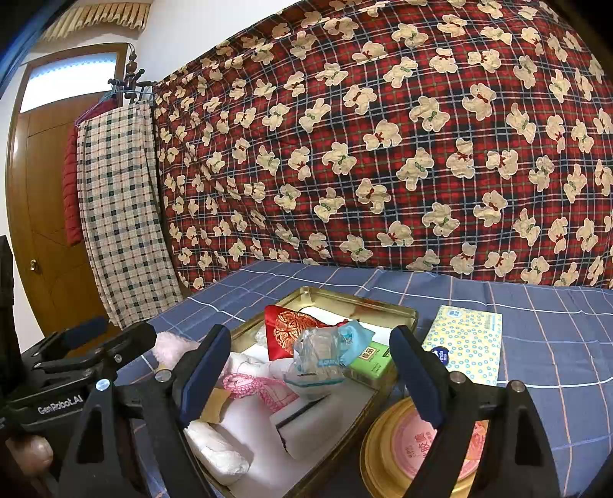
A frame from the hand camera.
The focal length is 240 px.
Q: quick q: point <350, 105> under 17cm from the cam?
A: No.
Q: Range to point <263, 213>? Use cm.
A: The depth of point <263, 213> is 60.7cm.
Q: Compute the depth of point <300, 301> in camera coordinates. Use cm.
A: From where the picture was taken, point <300, 301> is about 38.3cm away.
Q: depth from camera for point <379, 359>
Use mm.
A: The range from the camera to point <379, 359> is 228mm.
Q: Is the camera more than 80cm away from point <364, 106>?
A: No.
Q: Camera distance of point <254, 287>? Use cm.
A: Point <254, 287> is at a depth of 52.8cm.
